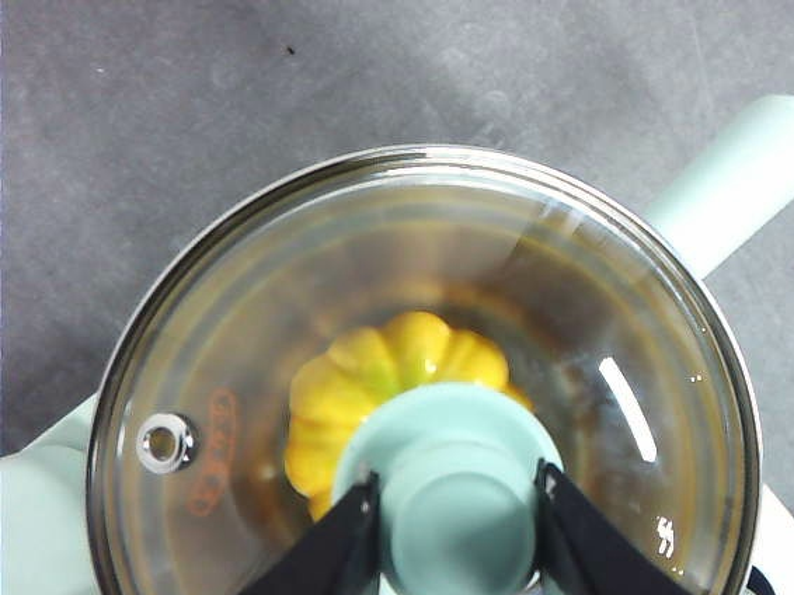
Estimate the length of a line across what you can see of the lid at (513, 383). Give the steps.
Physical size ≈ 15.8 cm
Edges: (95, 418), (741, 365)
Apparent size = √((741 − 95)² + (418 − 365)²) = 648 px
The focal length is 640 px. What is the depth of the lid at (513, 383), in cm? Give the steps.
Depth = focal length × physical size / apparent size = 640 × 15.8 / 648 = 15.6 cm
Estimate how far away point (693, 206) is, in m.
0.20
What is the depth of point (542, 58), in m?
0.31
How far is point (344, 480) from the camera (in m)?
0.12
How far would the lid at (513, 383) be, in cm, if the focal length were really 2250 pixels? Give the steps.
Depth = focal length × physical size / apparent size = 2250 × 15.8 / 648 = 54.9 cm
